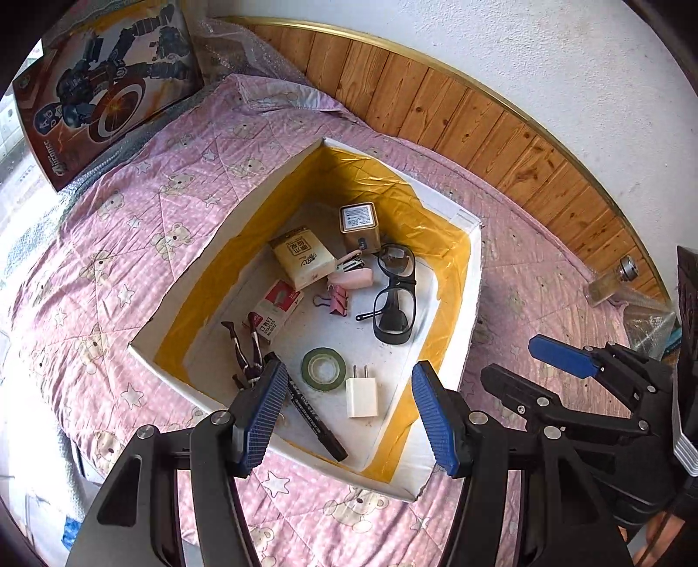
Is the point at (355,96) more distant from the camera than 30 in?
no
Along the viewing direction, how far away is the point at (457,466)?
approximately 2.4 in
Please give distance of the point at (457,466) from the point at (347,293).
approximately 10.8 in
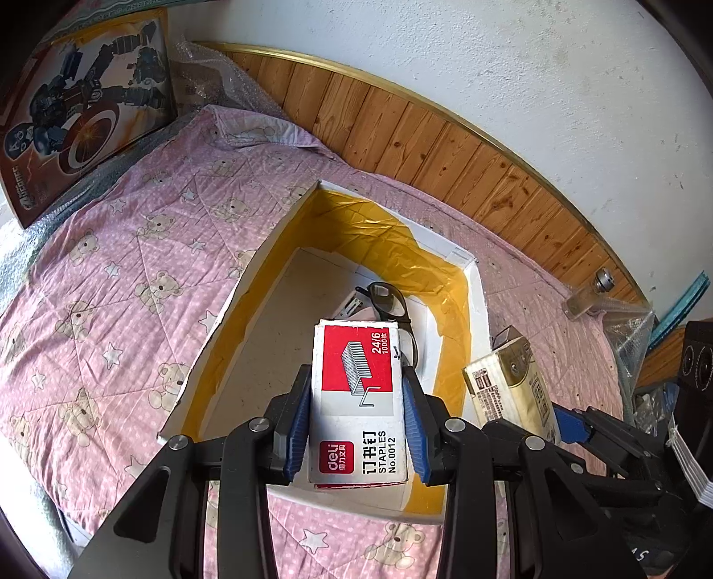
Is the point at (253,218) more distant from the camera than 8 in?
yes
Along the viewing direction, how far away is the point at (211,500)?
approximately 6.9 in
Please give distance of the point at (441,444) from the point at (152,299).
approximately 13.1 in
